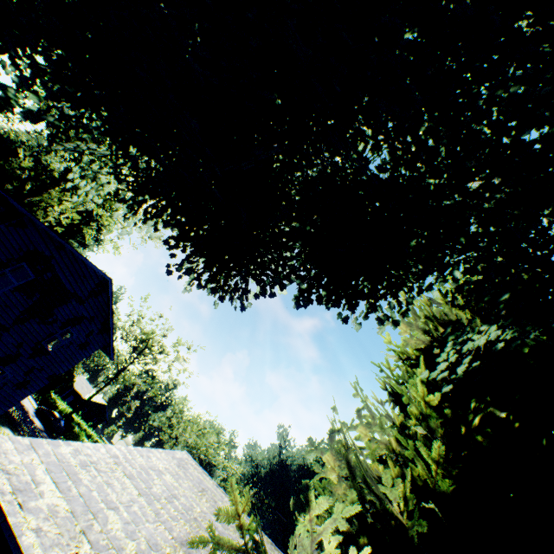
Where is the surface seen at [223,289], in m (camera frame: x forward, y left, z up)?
(7.48, 1.44, -0.34)

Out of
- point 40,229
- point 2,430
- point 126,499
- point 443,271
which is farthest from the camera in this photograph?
point 2,430

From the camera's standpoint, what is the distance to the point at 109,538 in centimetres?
400

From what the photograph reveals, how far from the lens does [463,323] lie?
338 inches

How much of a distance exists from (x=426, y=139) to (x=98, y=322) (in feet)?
68.4

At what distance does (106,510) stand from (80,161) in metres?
37.1

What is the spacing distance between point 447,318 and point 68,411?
178 ft

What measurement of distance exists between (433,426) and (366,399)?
280 cm

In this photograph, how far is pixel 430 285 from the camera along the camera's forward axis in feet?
22.1

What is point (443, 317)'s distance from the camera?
28.3 feet

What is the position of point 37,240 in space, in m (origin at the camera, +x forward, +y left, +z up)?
(14.11, 12.19, 1.87)

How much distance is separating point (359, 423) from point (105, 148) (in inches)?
656

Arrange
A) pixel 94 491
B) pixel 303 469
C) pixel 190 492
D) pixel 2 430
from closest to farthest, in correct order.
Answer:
pixel 94 491
pixel 190 492
pixel 2 430
pixel 303 469

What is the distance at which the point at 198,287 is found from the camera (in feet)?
25.5

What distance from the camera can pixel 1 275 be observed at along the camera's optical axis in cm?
1753

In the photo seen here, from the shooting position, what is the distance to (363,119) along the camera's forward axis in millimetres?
7809

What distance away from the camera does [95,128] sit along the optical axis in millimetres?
8594

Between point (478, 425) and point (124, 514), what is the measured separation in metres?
7.54

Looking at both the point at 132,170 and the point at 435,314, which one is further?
the point at 132,170

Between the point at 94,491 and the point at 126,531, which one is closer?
the point at 126,531

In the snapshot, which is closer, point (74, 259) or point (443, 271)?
point (443, 271)

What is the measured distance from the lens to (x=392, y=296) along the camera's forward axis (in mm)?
7480

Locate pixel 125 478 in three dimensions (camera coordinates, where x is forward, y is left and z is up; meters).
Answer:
(5.61, 3.07, -4.07)
